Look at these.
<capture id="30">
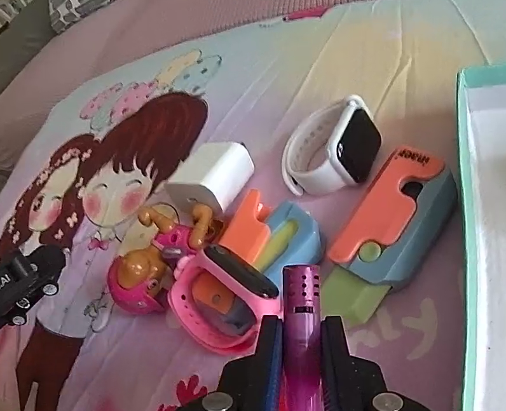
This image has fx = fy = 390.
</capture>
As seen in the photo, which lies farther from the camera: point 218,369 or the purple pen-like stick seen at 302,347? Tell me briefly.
Point 218,369 is more distant.
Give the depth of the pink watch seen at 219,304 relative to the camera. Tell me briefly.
About 19.4 centimetres.
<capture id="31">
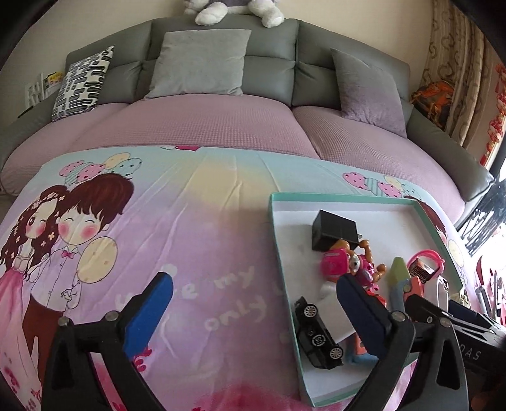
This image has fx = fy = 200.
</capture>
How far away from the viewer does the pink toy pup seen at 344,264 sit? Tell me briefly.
Close to 16.6 centimetres.
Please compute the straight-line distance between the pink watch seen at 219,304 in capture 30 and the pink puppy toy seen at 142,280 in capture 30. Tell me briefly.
Best guess: 5.2 centimetres.
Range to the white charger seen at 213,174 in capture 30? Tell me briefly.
About 23.3 centimetres from the camera.
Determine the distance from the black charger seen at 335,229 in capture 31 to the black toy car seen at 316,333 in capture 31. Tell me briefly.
Straight line: 11.6 centimetres.
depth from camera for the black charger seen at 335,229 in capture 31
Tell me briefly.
20.7 centimetres or so.
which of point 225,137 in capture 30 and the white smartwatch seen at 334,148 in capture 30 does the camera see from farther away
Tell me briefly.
Probably point 225,137 in capture 30.
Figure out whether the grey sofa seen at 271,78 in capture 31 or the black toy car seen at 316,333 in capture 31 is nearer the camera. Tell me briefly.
Closer: the black toy car
